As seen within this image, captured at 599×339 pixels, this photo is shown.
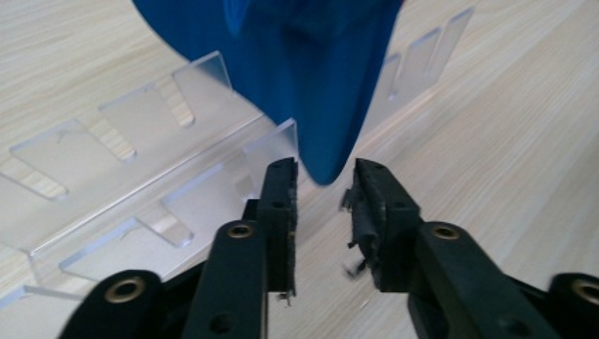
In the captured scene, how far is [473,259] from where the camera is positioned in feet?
0.204

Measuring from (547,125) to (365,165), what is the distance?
8.31 inches

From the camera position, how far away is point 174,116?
0.582 ft

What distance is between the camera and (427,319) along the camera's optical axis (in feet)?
0.225

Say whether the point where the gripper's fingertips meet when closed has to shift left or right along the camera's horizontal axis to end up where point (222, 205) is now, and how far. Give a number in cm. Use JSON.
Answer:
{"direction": "left", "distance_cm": 4.7}

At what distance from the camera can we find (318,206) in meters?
0.192

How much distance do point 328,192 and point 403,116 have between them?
90mm

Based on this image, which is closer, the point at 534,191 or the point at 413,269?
the point at 413,269

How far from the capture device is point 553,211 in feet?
0.632

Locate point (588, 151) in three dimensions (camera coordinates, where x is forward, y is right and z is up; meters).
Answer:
(0.218, 0.207, 0.013)

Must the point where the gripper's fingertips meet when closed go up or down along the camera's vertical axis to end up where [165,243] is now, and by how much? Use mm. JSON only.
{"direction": "down", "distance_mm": 26}

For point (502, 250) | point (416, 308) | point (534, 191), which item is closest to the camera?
point (416, 308)

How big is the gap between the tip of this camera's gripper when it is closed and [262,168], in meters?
0.046

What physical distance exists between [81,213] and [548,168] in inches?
11.95

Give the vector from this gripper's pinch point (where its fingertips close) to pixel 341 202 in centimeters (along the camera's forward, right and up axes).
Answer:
(8.0, 1.7, -1.3)

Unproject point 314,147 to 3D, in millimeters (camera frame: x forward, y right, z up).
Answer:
(149, 7, 11)

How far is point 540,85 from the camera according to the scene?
0.256 m

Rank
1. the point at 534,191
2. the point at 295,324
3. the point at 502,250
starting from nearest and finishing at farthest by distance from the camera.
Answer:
the point at 295,324 → the point at 502,250 → the point at 534,191

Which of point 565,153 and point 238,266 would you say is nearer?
point 238,266

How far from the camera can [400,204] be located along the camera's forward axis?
8.0 cm

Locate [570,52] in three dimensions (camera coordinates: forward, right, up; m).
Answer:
(0.280, 0.248, 0.107)

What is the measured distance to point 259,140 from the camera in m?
0.137

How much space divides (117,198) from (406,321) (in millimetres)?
181

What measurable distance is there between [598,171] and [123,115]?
30.0 centimetres

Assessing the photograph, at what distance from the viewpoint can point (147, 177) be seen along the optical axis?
0.194m

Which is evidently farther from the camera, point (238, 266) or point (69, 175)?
point (69, 175)

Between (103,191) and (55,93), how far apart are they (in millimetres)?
125
